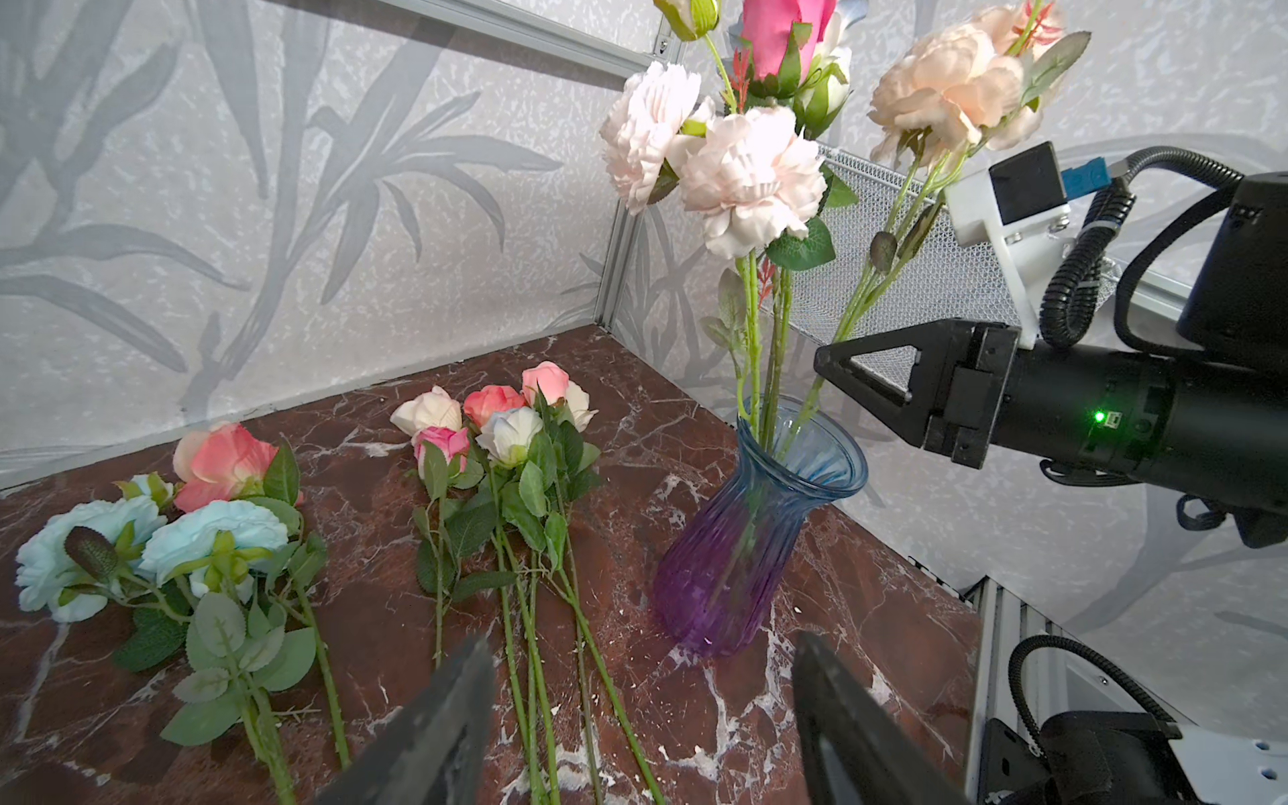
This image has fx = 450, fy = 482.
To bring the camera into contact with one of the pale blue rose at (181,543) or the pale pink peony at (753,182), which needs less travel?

the pale pink peony

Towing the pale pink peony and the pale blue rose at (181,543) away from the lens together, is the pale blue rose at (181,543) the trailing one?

no

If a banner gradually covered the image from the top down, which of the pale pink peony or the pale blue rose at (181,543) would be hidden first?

the pale pink peony

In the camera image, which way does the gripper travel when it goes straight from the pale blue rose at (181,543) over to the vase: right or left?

right

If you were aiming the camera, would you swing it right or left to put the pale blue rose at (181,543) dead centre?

left

